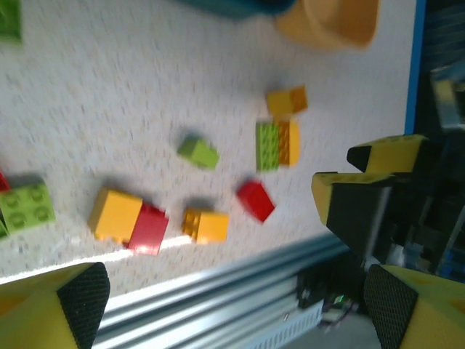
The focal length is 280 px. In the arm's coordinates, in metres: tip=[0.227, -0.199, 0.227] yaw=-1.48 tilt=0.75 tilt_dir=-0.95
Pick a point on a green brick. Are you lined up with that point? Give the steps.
Green brick: at (26, 207)
Where the gripper would land if lowered vertically: (92, 188)
Gap right in the picture ≈ -0.052 m
Gap up in the picture ≈ -0.006 m
Picture right, in the arm's axes = (cos(yaw), sin(yaw)) = (cos(-1.48), sin(-1.48)) = (0.091, -0.996)
Picture up, in the arm's axes = (-sin(yaw), cos(yaw)) = (0.996, 0.091)
Move = gap right × picture right + gap up × picture up = -0.052 × (0.091, -0.996) + (-0.006) × (0.996, 0.091) = (-0.011, 0.051) m
Target = tip + move = (0.227, -0.199) + (-0.011, 0.051) = (0.216, -0.148) m
Length of the move = √((-0.011)² + 0.051²) = 0.052 m
Lined up (within 0.02 m)? 0.052 ≥ 0.02, so no
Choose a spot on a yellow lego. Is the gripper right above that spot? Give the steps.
Yellow lego: at (115, 212)
Where the gripper would land if lowered vertically: (92, 188)
Gap right in the picture ≈ 0.010 m
Gap up in the picture ≈ -0.017 m
Picture right, in the arm's axes = (cos(yaw), sin(yaw)) = (cos(-1.48), sin(-1.48)) = (0.091, -0.996)
Picture up, in the arm's axes = (-sin(yaw), cos(yaw)) = (0.996, 0.091)
Move = gap right × picture right + gap up × picture up = 0.010 × (0.091, -0.996) + (-0.017) × (0.996, 0.091) = (-0.016, -0.012) m
Target = tip + move = (0.227, -0.199) + (-0.016, -0.012) = (0.211, -0.211) m
Length of the move = √((-0.016)² + (-0.012)²) = 0.02000 m
Lined up (within 0.02 m)? 0.02000 ≥ 0.02, so no
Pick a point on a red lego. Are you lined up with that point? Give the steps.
Red lego: at (252, 195)
Where the gripper would land if lowered vertically: (92, 188)
Gap right in the picture ≈ 0.176 m
Gap up in the picture ≈ -0.024 m
Picture right, in the arm's axes = (cos(yaw), sin(yaw)) = (cos(-1.48), sin(-1.48)) = (0.091, -0.996)
Picture up, in the arm's axes = (-sin(yaw), cos(yaw)) = (0.996, 0.091)
Move = gap right × picture right + gap up × picture up = 0.176 × (0.091, -0.996) + (-0.024) × (0.996, 0.091) = (-0.008, -0.177) m
Target = tip + move = (0.227, -0.199) + (-0.008, -0.177) = (0.219, -0.376) m
Length of the move = √((-0.008)² + (-0.177)²) = 0.177 m
Lined up (within 0.02 m)? 0.177 ≥ 0.02, so no
